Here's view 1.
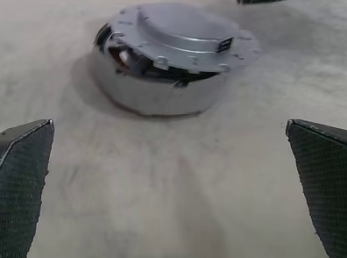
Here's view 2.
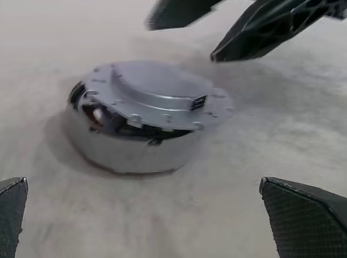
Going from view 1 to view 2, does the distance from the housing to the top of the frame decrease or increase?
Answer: increase
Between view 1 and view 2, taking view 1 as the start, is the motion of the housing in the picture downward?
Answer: yes
